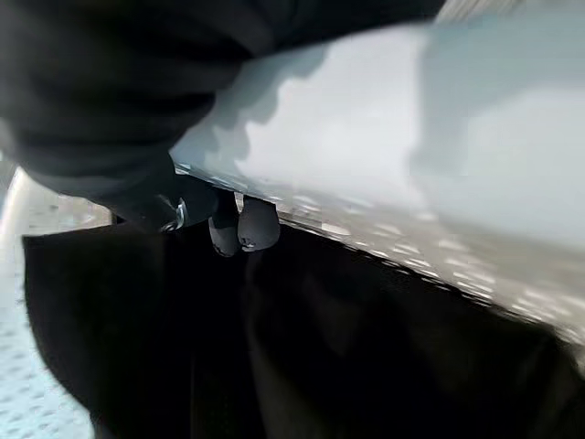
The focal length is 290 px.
**At what distance from the camera does the surface at <168, 157> appear?**
7.3 cm

**At what distance from the camera does the surface at <78, 180> appear?**
6.0 cm

**At what distance from the camera does the surface at <502, 58> appear?**
3.3 cm

**At what distance from the camera does the surface at <256, 223> appear?**
10.9 cm

**At what distance from the camera does the surface at <503, 276> appear?**
6.9 cm

